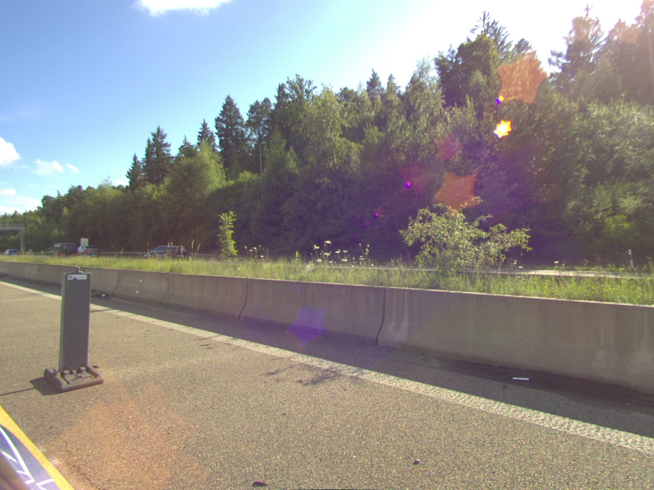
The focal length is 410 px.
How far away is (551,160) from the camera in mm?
26112

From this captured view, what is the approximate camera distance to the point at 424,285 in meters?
6.07

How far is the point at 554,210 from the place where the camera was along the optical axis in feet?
83.2

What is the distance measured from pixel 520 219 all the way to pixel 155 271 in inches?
867

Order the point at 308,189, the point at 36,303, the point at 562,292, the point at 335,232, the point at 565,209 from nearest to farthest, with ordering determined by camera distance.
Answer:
1. the point at 562,292
2. the point at 36,303
3. the point at 565,209
4. the point at 335,232
5. the point at 308,189

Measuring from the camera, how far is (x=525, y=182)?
981 inches

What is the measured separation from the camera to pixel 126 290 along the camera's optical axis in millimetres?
12535

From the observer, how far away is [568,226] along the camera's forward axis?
2473 centimetres

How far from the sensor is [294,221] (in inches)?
1587

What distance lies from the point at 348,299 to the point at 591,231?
22365 mm

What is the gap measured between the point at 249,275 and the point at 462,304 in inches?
188

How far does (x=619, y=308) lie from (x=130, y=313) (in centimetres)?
911

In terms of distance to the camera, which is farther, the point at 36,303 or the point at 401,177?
the point at 401,177

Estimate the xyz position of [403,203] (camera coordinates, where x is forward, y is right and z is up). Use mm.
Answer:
(29791, 5635, 2929)

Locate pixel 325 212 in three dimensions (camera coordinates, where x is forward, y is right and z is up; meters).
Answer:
(37.90, -0.08, 2.99)

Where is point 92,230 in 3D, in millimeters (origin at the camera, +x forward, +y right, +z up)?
(75903, -43103, 2625)

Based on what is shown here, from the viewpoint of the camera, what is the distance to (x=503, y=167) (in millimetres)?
27327

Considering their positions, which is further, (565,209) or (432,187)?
(432,187)

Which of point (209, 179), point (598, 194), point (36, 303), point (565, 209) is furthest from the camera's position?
point (209, 179)

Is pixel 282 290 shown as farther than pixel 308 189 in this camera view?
No

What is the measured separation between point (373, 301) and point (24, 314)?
8.54m

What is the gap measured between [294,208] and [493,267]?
115 ft

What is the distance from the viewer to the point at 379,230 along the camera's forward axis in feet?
111
